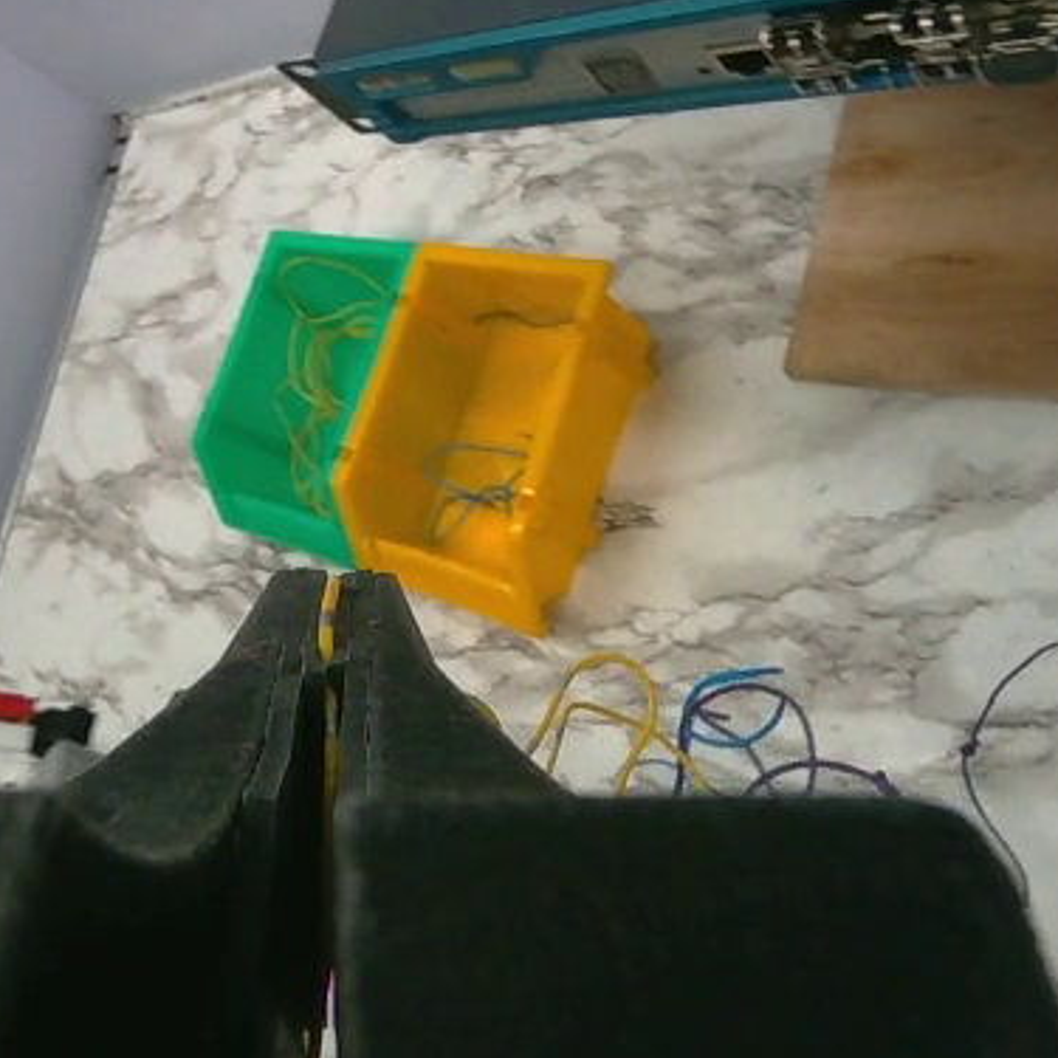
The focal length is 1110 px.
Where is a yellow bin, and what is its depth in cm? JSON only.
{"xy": [512, 371], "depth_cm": 63.3}
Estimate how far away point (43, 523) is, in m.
0.865
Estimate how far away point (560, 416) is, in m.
0.518
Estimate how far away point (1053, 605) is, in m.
0.440
